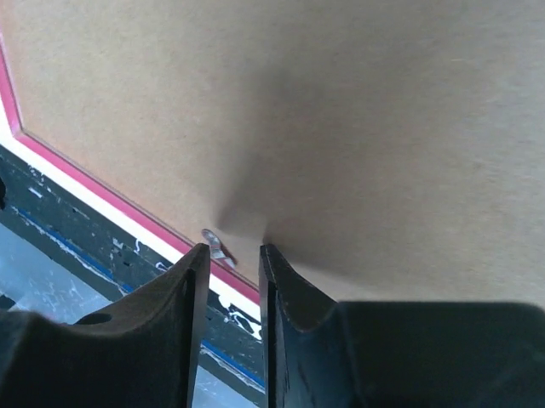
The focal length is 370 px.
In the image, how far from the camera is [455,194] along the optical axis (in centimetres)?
10.0

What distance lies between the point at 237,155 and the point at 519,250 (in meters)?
0.087

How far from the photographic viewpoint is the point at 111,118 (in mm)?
143

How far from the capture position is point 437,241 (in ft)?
0.367

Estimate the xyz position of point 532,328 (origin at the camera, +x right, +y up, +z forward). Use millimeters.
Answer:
(23, -11, 34)

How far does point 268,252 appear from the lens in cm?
12.8

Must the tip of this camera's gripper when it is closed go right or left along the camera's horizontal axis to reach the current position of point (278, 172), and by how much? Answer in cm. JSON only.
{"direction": "right", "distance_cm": 1.8}

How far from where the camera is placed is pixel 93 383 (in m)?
0.046

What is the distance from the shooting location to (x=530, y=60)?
75 millimetres

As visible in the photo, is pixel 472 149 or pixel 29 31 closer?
pixel 472 149

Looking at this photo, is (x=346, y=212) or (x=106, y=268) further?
(x=106, y=268)

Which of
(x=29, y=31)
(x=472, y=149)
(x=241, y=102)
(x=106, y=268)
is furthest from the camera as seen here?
(x=106, y=268)

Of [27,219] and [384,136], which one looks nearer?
[384,136]

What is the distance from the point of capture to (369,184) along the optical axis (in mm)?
109

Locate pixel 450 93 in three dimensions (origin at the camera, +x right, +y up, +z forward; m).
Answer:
(0.040, 0.025, 0.084)

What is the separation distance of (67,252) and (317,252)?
25.6cm

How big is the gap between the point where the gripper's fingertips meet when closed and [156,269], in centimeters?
12.2

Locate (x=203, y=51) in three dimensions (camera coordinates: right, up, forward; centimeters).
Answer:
(-2.0, 4.4, 10.5)

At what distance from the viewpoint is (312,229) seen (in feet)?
0.433

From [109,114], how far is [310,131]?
0.276 feet

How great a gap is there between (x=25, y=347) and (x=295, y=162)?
9.3 centimetres

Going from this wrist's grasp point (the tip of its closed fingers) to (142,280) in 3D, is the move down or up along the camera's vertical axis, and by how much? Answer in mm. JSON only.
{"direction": "down", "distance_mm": 39}

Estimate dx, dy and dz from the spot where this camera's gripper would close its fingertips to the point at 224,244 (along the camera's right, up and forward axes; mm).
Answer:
(-5, 1, 15)

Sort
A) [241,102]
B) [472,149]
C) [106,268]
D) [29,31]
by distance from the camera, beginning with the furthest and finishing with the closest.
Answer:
1. [106,268]
2. [29,31]
3. [241,102]
4. [472,149]

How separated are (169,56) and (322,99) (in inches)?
1.97

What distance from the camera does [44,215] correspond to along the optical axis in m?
0.284

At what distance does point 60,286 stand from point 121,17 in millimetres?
375
